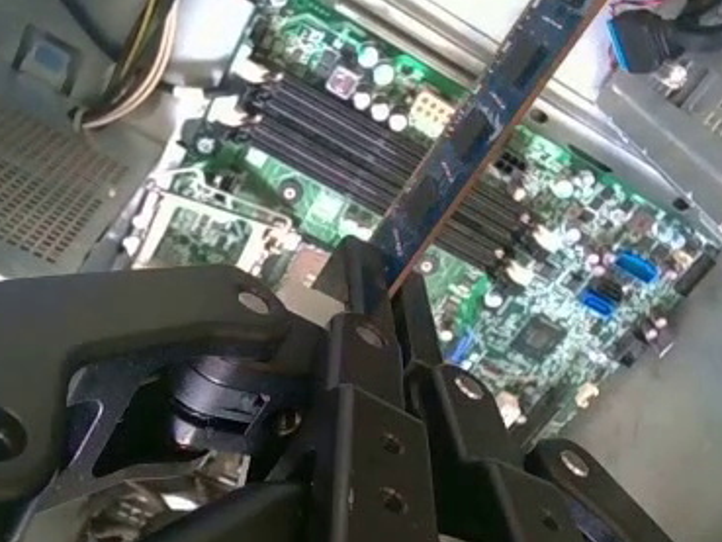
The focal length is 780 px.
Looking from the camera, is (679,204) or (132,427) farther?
(679,204)

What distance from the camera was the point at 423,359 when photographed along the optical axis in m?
0.130

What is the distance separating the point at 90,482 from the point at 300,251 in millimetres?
281

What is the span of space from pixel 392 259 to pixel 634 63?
0.647 ft

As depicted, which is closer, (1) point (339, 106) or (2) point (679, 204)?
(1) point (339, 106)

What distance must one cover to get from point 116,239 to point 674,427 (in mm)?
265

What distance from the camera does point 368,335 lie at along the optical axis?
0.124 m

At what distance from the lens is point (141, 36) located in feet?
1.078

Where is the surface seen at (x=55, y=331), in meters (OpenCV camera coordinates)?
(-0.033, 0.007, 0.083)

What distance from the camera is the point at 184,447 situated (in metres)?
0.106

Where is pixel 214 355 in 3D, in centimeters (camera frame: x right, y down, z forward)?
(-2.0, 1.1, 10.3)

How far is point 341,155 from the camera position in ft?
1.143

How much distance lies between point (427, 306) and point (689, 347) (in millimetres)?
264

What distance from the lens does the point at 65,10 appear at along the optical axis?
33.5 centimetres

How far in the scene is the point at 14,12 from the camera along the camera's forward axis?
0.335 meters

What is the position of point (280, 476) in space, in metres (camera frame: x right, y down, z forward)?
(-0.010, 0.027, 0.100)

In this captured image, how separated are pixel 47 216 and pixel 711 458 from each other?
278 mm

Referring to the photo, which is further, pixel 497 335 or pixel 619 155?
pixel 497 335

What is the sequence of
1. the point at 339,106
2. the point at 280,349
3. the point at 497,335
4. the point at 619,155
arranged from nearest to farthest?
the point at 280,349 < the point at 339,106 < the point at 619,155 < the point at 497,335

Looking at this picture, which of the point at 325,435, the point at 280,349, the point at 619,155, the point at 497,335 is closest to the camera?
the point at 325,435

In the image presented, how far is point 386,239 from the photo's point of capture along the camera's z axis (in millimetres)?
160

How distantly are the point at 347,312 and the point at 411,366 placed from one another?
0.55 inches

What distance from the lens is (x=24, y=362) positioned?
7.7 cm
